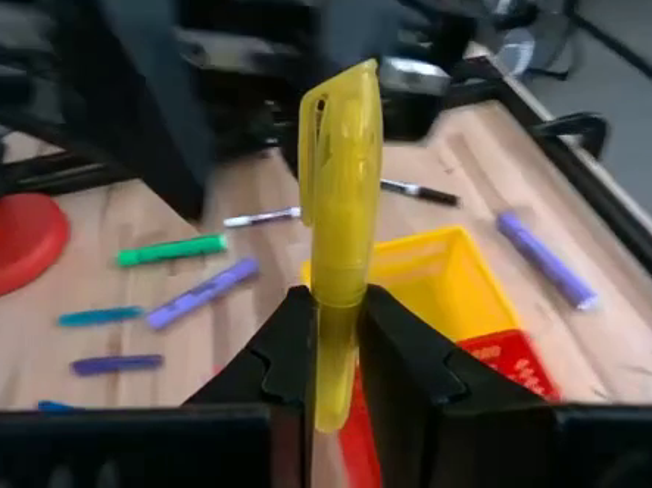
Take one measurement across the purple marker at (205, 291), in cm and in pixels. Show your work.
True size ≈ 12.0 cm
Edges: (149, 324), (256, 262)
Apparent size = √((256 − 149)² + (324 − 262)²) = 124 px
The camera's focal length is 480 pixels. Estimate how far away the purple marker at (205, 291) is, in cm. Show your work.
Distance from the camera = focal length × true size ÷ apparent size = 480 × 12.0 ÷ 124 = 46.5 cm
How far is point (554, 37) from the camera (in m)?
2.08
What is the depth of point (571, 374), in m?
0.38
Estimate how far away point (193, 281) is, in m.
0.50
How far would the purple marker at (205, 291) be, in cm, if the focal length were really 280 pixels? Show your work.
Distance from the camera = focal length × true size ÷ apparent size = 280 × 12.0 ÷ 124 = 27.1 cm
